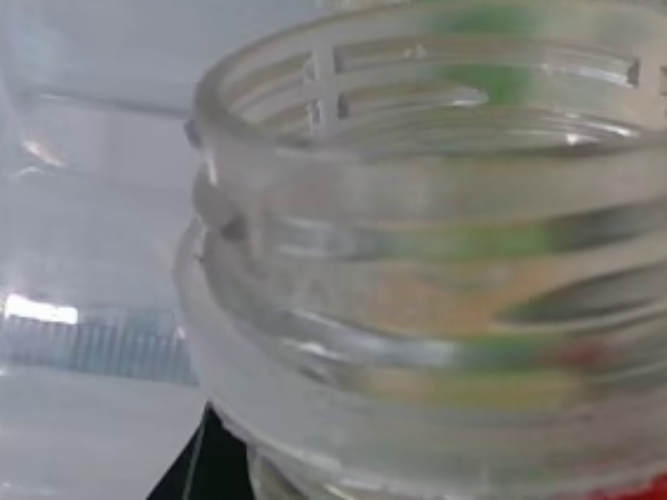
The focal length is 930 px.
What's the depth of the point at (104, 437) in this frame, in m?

That's 0.360 m.

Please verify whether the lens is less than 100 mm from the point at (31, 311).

No.

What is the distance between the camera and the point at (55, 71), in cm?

Looks like 39.5 cm.

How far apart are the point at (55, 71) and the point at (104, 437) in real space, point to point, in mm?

Around 153 mm.

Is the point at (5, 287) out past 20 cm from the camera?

Yes.

